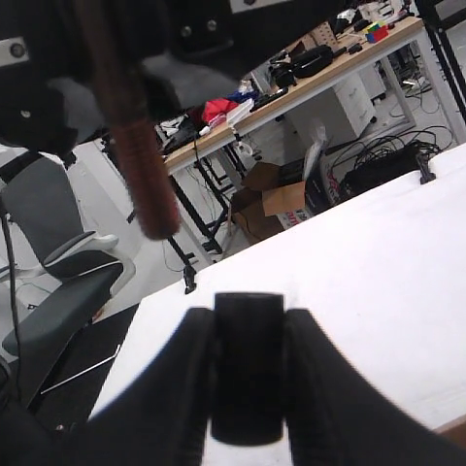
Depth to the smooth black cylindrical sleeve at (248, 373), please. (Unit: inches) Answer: 4.3 inches
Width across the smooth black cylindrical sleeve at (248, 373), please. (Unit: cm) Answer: 1.5 centimeters
